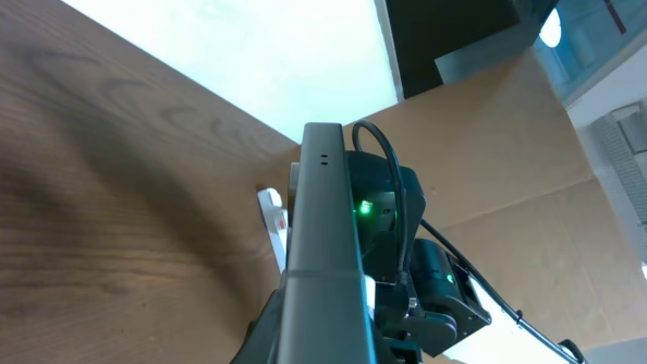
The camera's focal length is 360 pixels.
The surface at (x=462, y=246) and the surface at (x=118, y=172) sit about 87.3 cm from each other.
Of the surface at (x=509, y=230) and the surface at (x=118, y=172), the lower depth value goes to the surface at (x=118, y=172).
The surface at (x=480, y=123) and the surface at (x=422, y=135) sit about 16.6 cm from each other.
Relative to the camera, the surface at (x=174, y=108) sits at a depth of 57.7 cm.
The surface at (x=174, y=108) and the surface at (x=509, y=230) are 87.4 cm apart.
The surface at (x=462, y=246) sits 98.7 cm from the camera.
